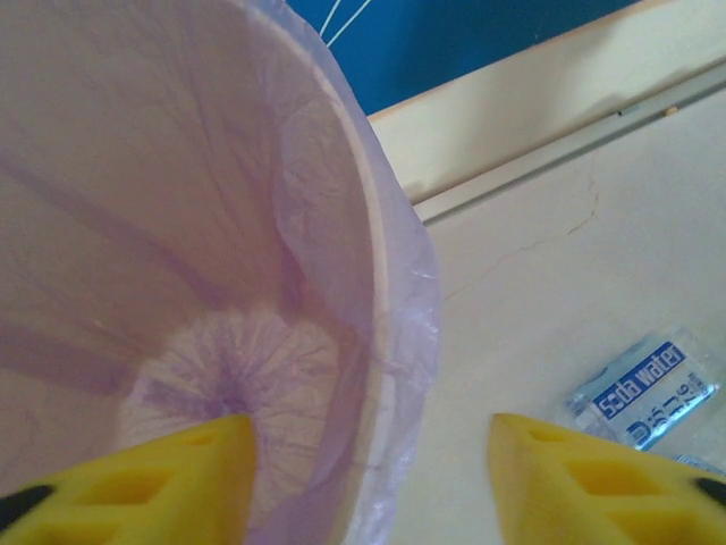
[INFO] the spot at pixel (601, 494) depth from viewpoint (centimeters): 7.1
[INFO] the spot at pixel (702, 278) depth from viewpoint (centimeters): 39.7
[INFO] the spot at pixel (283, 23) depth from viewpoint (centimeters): 12.8
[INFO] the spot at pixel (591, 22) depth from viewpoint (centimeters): 35.7
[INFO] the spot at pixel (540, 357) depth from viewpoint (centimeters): 37.9
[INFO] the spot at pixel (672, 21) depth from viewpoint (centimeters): 40.5
